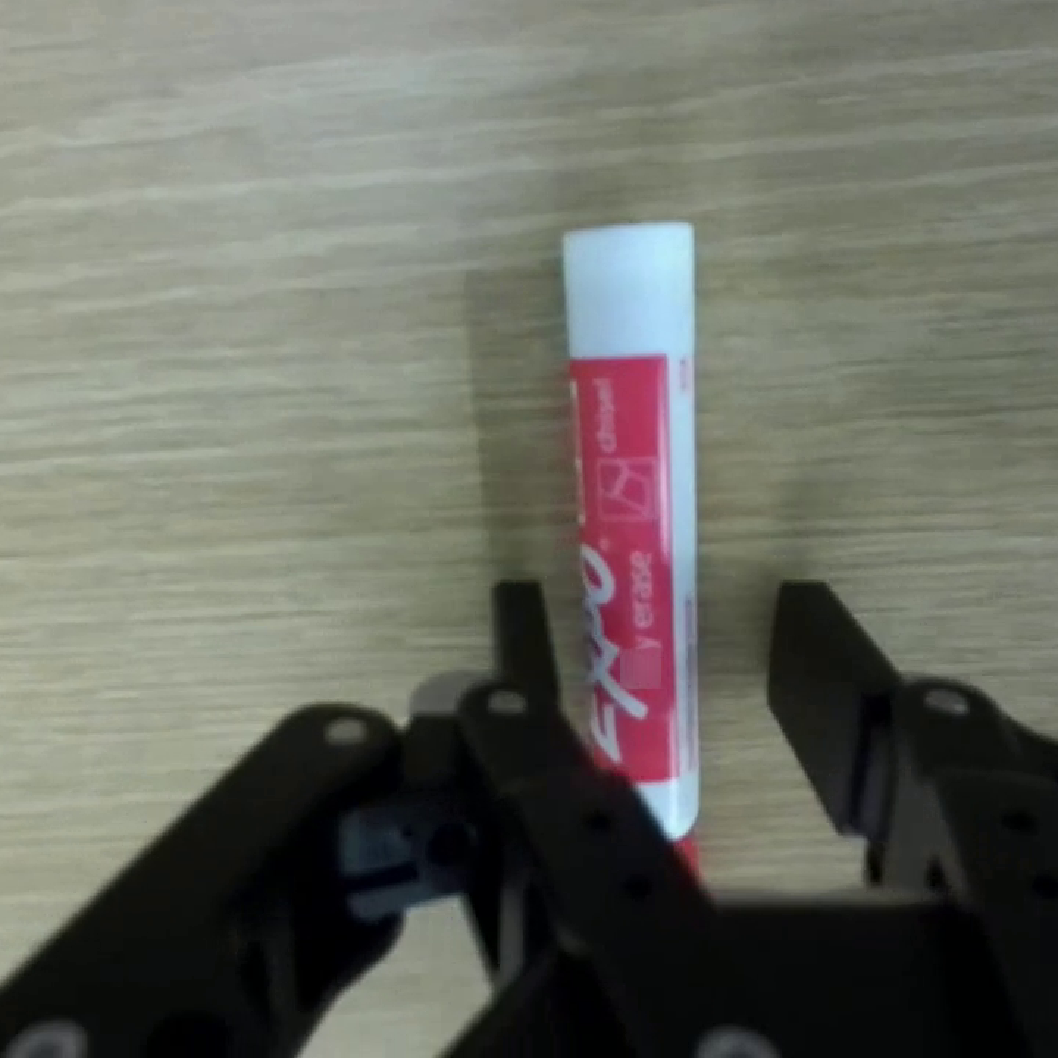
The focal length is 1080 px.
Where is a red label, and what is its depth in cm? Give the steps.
Pixel: (619, 387)
Edge pixels: (582, 572), (672, 567)
Size in the image = sqrt((672 - 582)^2 + (572 - 567)^2) = 90 px
True size: about 1.3 cm
Depth = focal length * true size / size in the image = 1080 * 1.3 / 90 = 15.6 cm
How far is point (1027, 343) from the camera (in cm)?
15.6
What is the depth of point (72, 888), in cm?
18.3
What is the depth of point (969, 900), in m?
0.088
